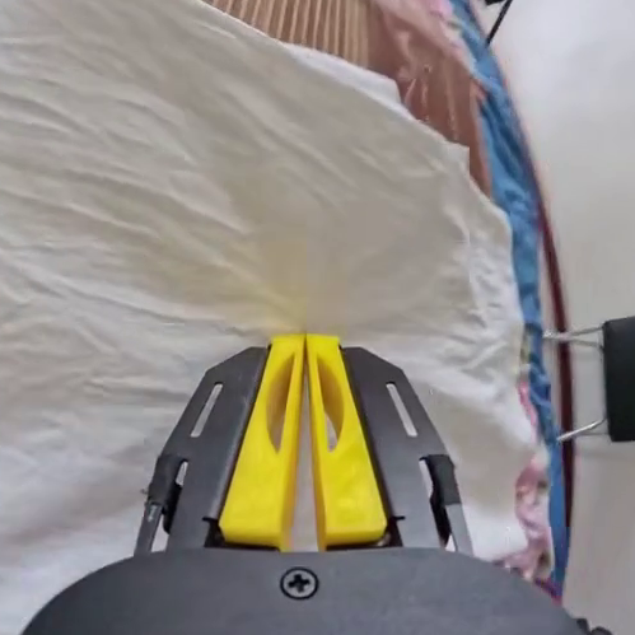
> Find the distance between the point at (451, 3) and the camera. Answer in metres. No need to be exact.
About 0.40 m
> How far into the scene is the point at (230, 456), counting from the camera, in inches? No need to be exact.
About 3 in
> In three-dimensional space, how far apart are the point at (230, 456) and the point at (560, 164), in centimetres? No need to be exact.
About 236 cm
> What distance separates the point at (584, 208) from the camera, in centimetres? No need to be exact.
About 159 cm
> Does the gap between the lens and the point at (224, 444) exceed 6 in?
Nope
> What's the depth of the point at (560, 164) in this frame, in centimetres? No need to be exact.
About 171 cm
